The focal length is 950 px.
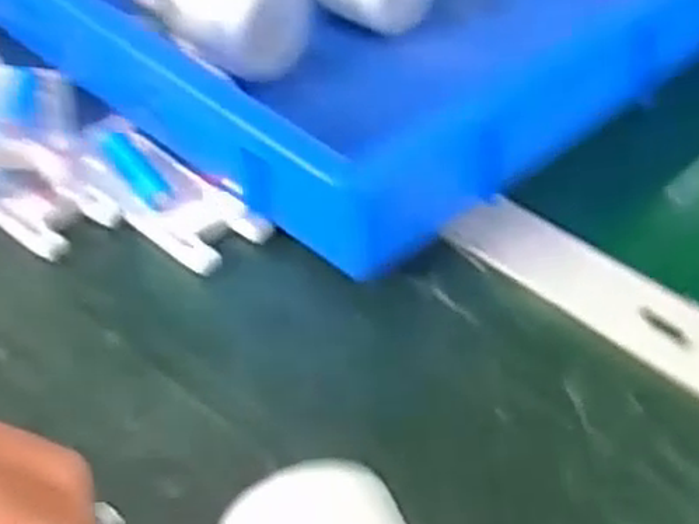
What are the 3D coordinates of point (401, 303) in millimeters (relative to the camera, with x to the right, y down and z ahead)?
(25, 19, 426)

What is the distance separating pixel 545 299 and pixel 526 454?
85 millimetres

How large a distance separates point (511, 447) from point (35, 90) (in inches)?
12.11

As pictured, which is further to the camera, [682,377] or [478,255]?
[478,255]

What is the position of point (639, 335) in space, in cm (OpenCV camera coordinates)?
(12.9, 3.2, 40.8)

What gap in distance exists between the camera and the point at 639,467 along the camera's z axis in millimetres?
361

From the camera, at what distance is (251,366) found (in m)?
0.410

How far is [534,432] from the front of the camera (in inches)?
14.81

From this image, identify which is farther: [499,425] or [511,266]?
[511,266]

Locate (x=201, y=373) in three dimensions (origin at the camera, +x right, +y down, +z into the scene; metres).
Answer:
(-0.058, 0.047, 0.408)

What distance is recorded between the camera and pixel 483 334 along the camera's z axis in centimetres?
41.0

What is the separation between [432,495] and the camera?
35.6 cm

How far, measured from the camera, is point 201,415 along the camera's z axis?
15.41 inches

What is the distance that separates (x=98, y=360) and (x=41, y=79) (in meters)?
0.179

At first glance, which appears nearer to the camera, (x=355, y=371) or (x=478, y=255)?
(x=355, y=371)

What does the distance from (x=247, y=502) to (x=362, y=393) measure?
0.335ft

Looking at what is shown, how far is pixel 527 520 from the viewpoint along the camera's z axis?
345 mm

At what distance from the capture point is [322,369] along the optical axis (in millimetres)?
406

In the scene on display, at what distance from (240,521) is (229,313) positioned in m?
0.142

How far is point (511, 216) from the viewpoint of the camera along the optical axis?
1.499 feet

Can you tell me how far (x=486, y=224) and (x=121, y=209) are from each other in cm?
16.7
